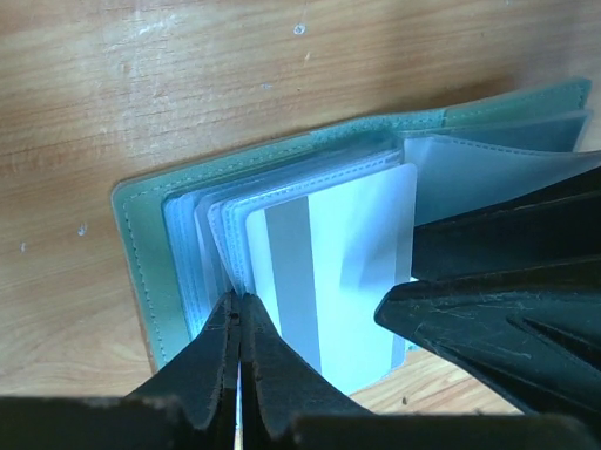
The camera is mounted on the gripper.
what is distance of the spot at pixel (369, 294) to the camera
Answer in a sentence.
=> The camera sees the spot at pixel (369, 294) at a depth of 17 cm.
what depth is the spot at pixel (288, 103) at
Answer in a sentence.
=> In camera coordinates, the spot at pixel (288, 103) has a depth of 14 cm.
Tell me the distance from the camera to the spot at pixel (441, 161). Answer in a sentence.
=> The range from the camera to the spot at pixel (441, 161) is 16 cm.
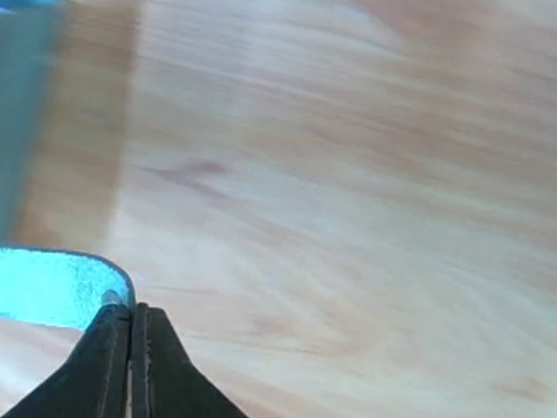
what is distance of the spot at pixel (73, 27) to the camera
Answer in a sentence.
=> The camera sees the spot at pixel (73, 27) at a depth of 20 cm.
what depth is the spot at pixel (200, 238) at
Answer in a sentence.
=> In camera coordinates, the spot at pixel (200, 238) has a depth of 22 cm.
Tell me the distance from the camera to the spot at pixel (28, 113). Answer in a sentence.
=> The range from the camera to the spot at pixel (28, 113) is 21 cm.
